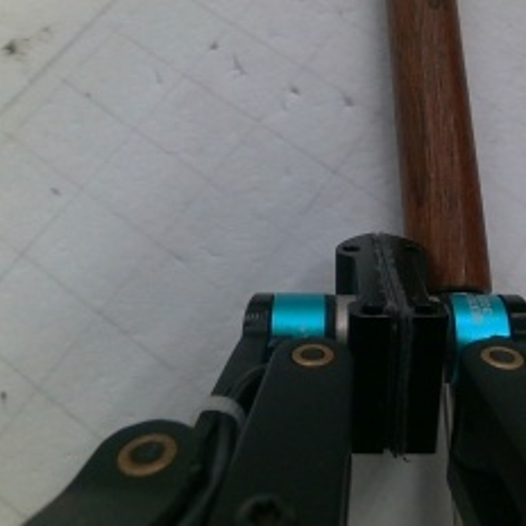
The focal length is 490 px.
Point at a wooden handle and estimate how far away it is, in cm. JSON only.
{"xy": [434, 121], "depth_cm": 9.8}
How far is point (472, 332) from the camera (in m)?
0.079
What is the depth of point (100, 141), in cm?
12.2
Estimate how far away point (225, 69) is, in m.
0.129
